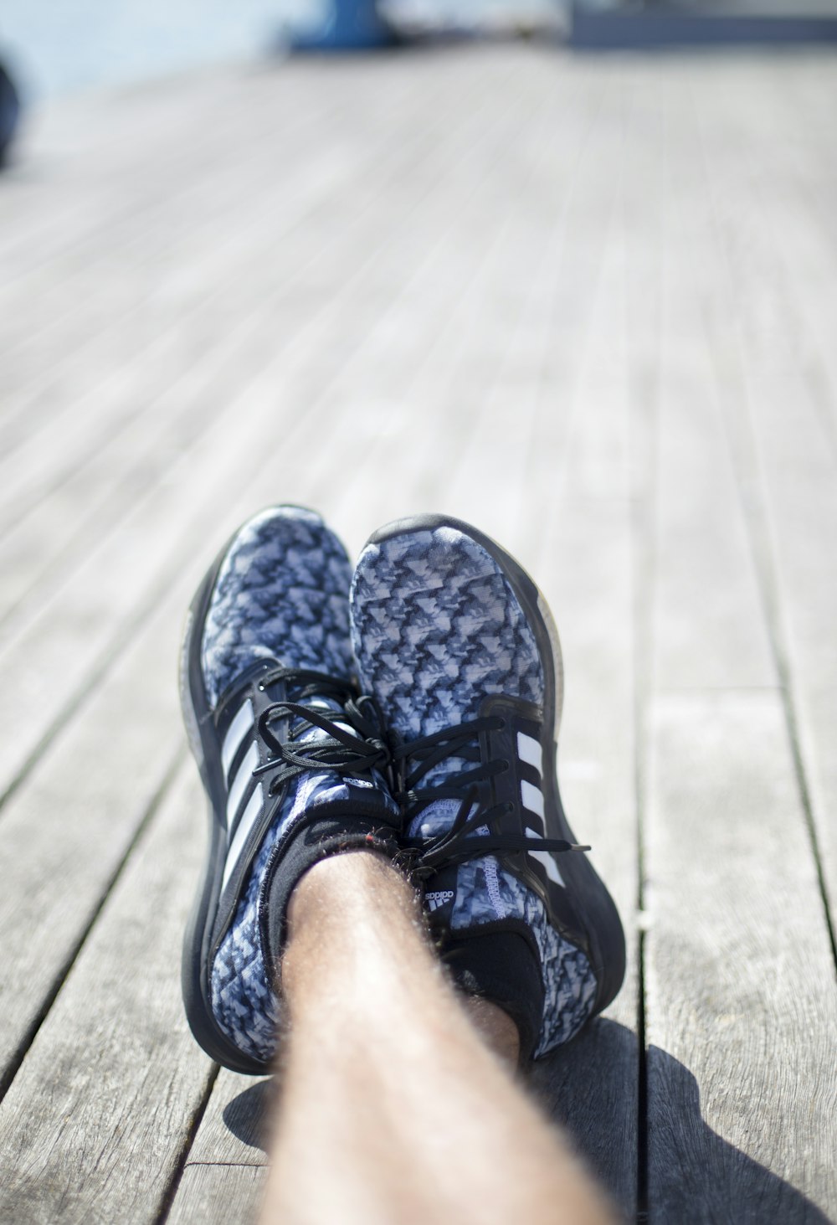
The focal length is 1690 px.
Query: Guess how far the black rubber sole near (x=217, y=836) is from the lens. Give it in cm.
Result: It's roughly 79.7 cm from the lens.
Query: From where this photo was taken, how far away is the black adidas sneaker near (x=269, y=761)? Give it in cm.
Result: 77.5 cm or so.
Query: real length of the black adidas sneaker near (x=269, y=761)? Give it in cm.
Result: Somewhere around 26.3 cm.
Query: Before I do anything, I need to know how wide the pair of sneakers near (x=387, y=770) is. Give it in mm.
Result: About 171 mm, judging by the image.
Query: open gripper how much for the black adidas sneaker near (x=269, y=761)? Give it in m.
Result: Roughly 0.090 m.
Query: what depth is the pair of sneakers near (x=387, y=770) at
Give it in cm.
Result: 78.6 cm.
